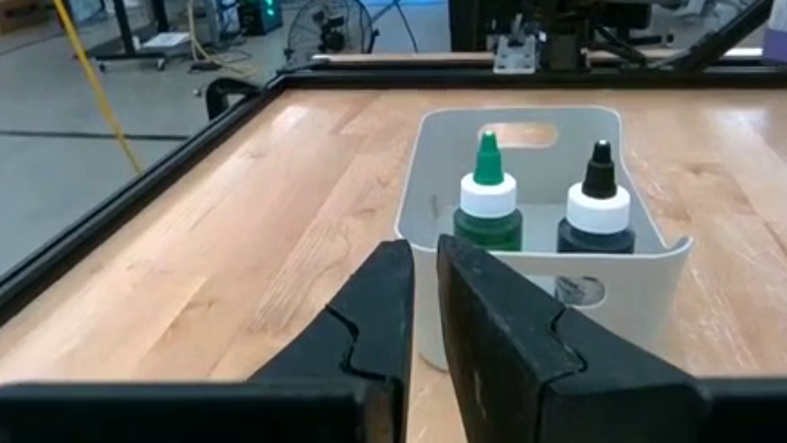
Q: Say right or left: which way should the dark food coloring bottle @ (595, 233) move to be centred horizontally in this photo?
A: left
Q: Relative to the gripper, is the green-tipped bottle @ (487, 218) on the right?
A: yes
